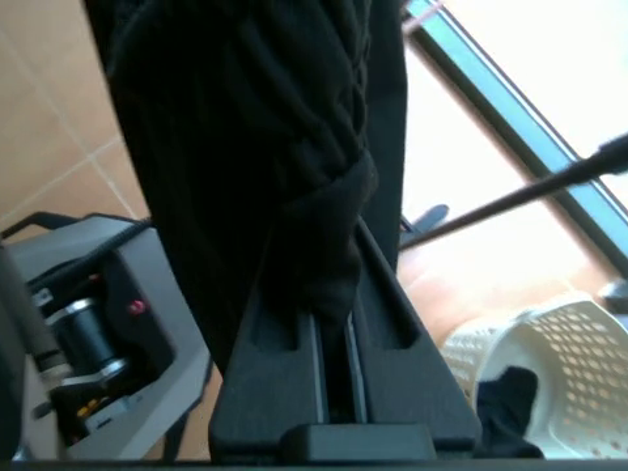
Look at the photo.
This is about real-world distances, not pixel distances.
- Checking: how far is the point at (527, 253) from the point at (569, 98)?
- About 436 mm.
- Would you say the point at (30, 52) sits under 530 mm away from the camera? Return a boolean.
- False
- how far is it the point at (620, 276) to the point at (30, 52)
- About 1744 mm.
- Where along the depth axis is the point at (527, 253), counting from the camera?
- About 1166 mm.
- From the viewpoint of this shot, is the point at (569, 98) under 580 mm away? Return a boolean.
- False
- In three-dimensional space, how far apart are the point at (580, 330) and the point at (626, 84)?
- About 602 mm.
